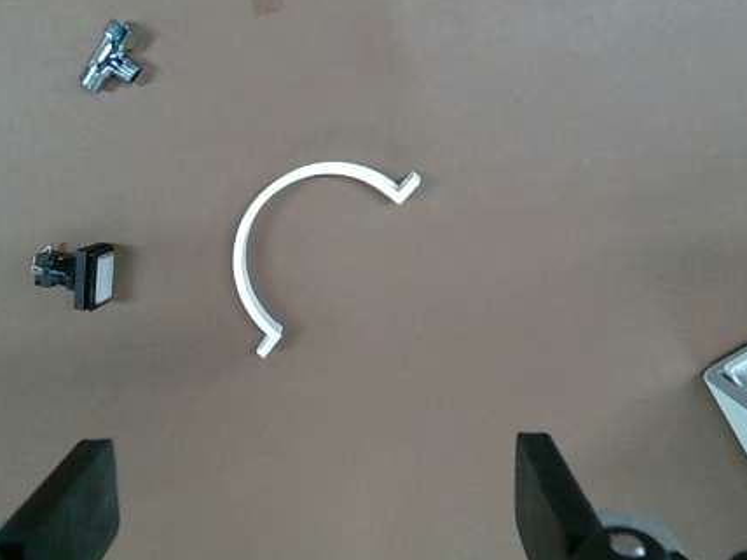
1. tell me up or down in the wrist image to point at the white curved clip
up
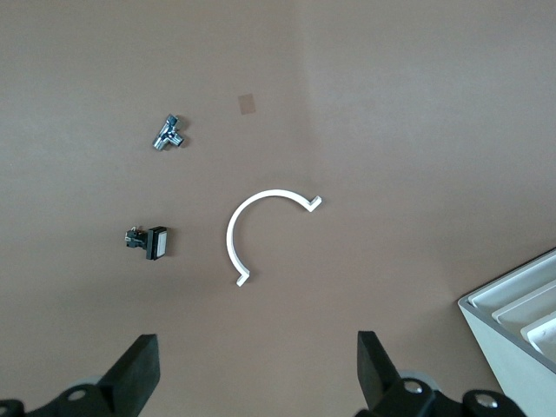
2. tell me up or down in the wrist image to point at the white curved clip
up
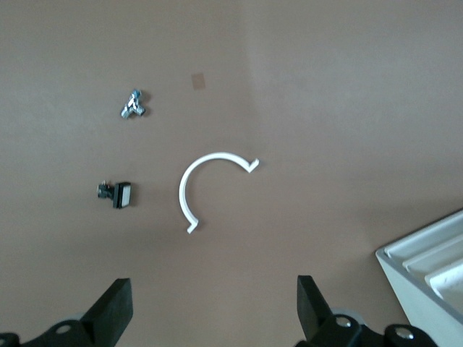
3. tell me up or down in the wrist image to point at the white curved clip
up
